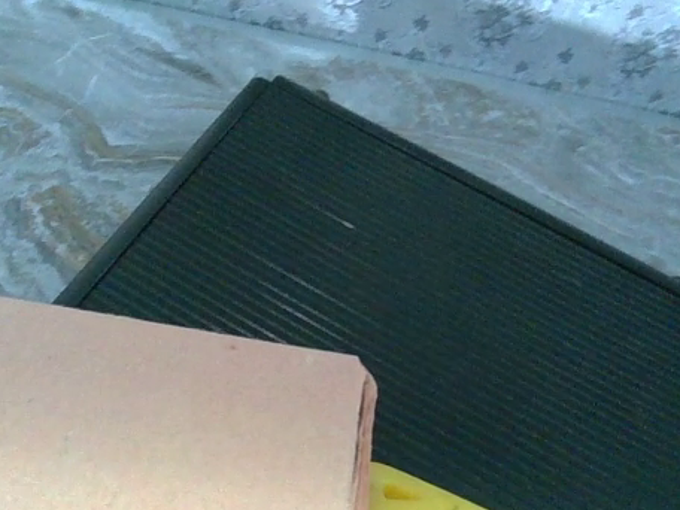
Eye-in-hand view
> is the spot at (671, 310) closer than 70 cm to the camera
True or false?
true
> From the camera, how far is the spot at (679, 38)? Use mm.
441 mm
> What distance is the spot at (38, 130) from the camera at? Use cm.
36.2 cm
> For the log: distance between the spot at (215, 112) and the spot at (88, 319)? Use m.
0.338 m
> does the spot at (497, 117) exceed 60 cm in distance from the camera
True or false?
false
